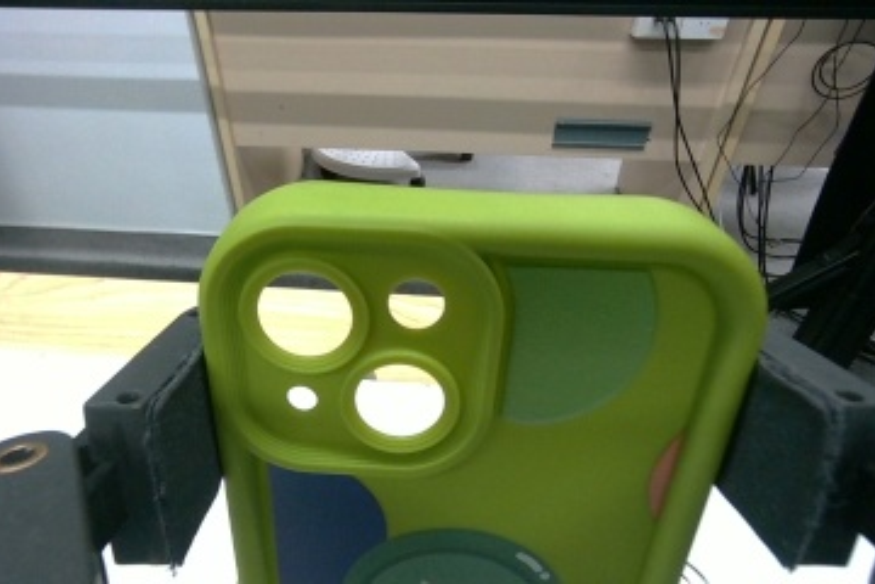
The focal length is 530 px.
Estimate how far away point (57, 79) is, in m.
1.23
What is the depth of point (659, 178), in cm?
126.1
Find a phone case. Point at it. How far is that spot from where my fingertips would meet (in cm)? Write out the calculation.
Where the fingertips would meet: at (448, 322), depth: about 11.2 cm
Phone case: at (577, 361), depth: about 6.8 cm
Ahead = object depth - fingertip depth = 6.8 - 11.2 = -4.4 cm
Right of the fingertips: about 1.3 cm
Down from the fingertips: about 0.2 cm
Total distance = sqrt(ahead^2 + right^2 + down^2) = sqrt((-4.4)^2 + 1.3^2 + 0.2^2) = 4.6 cm
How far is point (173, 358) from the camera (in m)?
0.07
